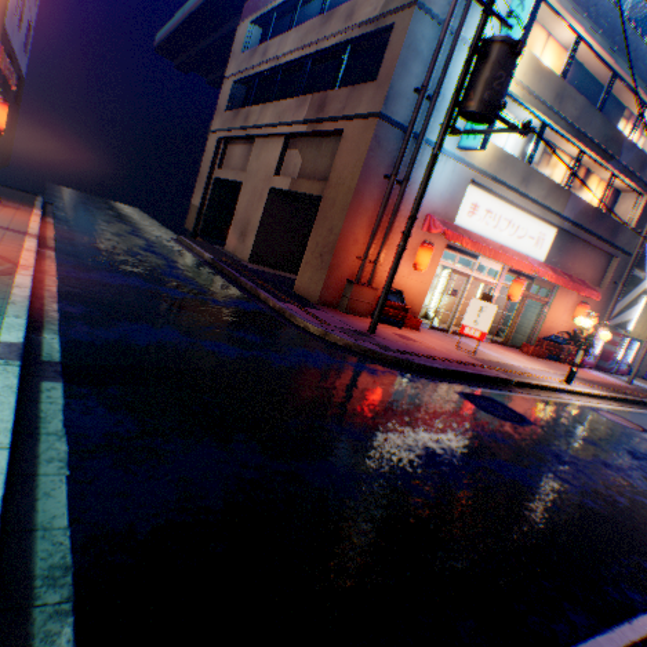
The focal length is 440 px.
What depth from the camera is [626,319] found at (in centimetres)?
2371

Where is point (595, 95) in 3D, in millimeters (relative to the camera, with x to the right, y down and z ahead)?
(11125, -9392, 18626)

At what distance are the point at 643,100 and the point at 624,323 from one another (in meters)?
10.7

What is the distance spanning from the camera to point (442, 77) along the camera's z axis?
12858mm

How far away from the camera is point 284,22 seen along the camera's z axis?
20.8 meters

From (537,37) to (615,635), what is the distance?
18449 mm

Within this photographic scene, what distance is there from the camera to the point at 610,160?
18.8 m

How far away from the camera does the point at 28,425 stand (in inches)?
139

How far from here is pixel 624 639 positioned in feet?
11.8

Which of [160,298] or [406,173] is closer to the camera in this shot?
[160,298]

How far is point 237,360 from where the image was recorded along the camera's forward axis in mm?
6848

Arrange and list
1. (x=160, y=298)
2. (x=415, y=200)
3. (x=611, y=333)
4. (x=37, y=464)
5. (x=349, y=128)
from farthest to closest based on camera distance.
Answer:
(x=611, y=333), (x=349, y=128), (x=415, y=200), (x=160, y=298), (x=37, y=464)

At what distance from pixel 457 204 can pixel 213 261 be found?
8834mm

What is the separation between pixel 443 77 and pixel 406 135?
1948 mm

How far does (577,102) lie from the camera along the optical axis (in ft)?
54.5

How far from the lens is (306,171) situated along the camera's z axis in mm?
16512

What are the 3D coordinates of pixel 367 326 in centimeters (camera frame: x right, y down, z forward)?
(124, 7, 1282)

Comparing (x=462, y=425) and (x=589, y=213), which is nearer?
(x=462, y=425)

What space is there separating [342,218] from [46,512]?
11.6 meters

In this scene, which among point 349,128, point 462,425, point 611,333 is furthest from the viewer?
point 611,333

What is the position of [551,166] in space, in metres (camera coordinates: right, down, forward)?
(9.33, -6.51, 18.62)

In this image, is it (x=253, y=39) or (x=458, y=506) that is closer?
(x=458, y=506)

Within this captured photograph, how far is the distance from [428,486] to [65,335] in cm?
480
